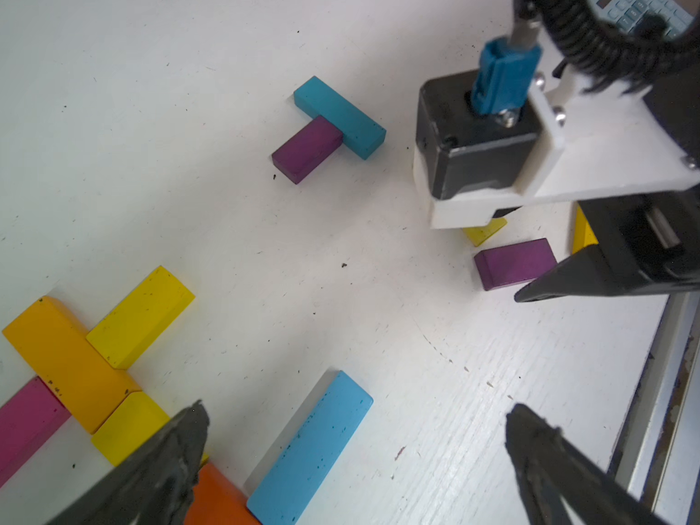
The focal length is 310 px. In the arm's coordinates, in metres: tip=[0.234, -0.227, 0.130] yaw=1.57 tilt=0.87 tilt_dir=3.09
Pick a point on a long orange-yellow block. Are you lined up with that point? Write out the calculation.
Long orange-yellow block: pixel (65, 361)
Spot straight below the gripper: (343, 403)
Gap right in the image ≈ -0.176 m
Gap up in the image ≈ 0.022 m
Image right, in the arm's axes = (cos(yaw), sin(yaw)) = (cos(1.57), sin(1.57)) = (0.001, 1.000)
Image up, in the arm's axes = (-sin(yaw), cos(yaw)) = (-1.000, 0.001)
Move = gap right × image right + gap up × image up = -0.176 × (0.001, 1.000) + 0.022 × (-1.000, 0.001) = (-0.022, -0.176) m
New position = tip + move = (0.234, -0.227) + (-0.022, -0.176) = (0.212, -0.403) m
Length of the move = √((-0.022)² + (-0.176)²) = 0.177 m
Lined up (within 0.02 m)? 0.177 ≥ 0.02, so no
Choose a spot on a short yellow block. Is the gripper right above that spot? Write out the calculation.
Short yellow block: pixel (129, 427)
Spot straight below the gripper: (343, 403)
Gap right in the image ≈ -0.127 m
Gap up in the image ≈ -0.012 m
Image right, in the arm's axes = (cos(yaw), sin(yaw)) = (cos(1.57), sin(1.57)) = (0.001, 1.000)
Image up, in the arm's axes = (-sin(yaw), cos(yaw)) = (-1.000, 0.001)
Move = gap right × image right + gap up × image up = -0.127 × (0.001, 1.000) + (-0.012) × (-1.000, 0.001) = (0.012, -0.127) m
New position = tip + move = (0.234, -0.227) + (0.012, -0.127) = (0.246, -0.354) m
Length of the move = √(0.012² + (-0.127)²) = 0.128 m
Lined up (within 0.02 m)? 0.128 ≥ 0.02, so no
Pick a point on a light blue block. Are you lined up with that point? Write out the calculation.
Light blue block: pixel (310, 446)
Spot straight below the gripper: (343, 403)
Gap right in the image ≈ -0.020 m
Gap up in the image ≈ -0.022 m
Image right, in the arm's axes = (cos(yaw), sin(yaw)) = (cos(1.57), sin(1.57)) = (0.001, 1.000)
Image up, in the arm's axes = (-sin(yaw), cos(yaw)) = (-1.000, 0.001)
Move = gap right × image right + gap up × image up = -0.020 × (0.001, 1.000) + (-0.022) × (-1.000, 0.001) = (0.022, -0.020) m
New position = tip + move = (0.234, -0.227) + (0.022, -0.020) = (0.256, -0.247) m
Length of the move = √(0.022² + (-0.020)²) = 0.030 m
Lined up (within 0.02 m)? 0.030 ≥ 0.02, so no
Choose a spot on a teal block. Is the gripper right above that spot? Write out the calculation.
Teal block: pixel (339, 116)
Spot straight below the gripper: (343, 403)
Gap right in the image ≈ -0.007 m
Gap up in the image ≈ 0.220 m
Image right, in the arm's axes = (cos(yaw), sin(yaw)) = (cos(1.57), sin(1.57)) = (0.001, 1.000)
Image up, in the arm's axes = (-sin(yaw), cos(yaw)) = (-1.000, 0.001)
Move = gap right × image right + gap up × image up = -0.007 × (0.001, 1.000) + 0.220 × (-1.000, 0.001) = (-0.220, -0.007) m
New position = tip + move = (0.234, -0.227) + (-0.220, -0.007) = (0.014, -0.234) m
Length of the move = √((-0.220)² + (-0.007)²) = 0.220 m
Lined up (within 0.02 m)? 0.220 ≥ 0.02, so no
